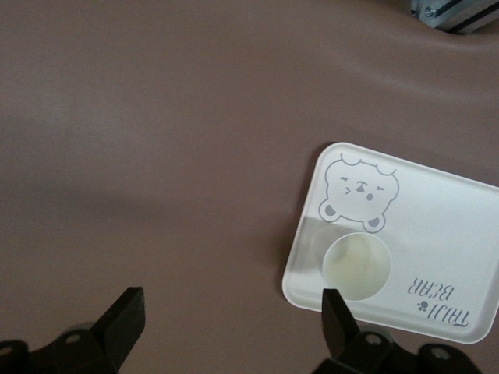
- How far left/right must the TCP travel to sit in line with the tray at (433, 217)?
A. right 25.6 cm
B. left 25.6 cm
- A. right 25.6 cm
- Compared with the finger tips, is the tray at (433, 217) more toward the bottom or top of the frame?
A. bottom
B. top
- B. top
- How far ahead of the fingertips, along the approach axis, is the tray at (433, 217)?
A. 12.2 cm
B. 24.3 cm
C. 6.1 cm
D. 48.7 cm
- B. 24.3 cm
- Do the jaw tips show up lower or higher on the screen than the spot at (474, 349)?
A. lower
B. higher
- B. higher
